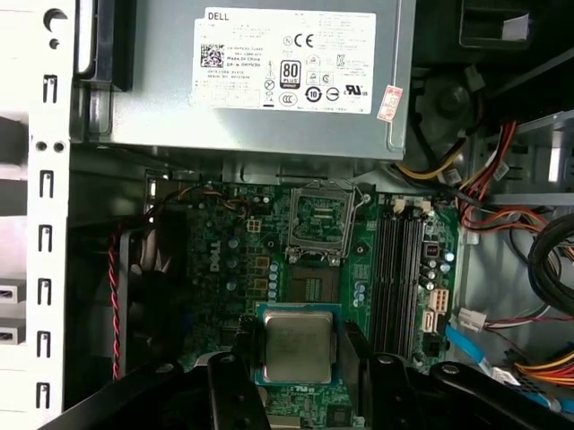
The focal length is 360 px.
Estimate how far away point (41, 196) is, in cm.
14.2
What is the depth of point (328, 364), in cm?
15.6
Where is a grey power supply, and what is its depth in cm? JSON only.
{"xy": [278, 72], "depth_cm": 15.2}
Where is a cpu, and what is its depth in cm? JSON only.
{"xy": [299, 347], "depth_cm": 15.6}
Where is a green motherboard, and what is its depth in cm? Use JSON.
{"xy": [224, 269], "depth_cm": 30.1}
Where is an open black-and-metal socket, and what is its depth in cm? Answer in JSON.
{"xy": [319, 224], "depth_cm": 29.7}
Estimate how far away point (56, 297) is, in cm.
14.4
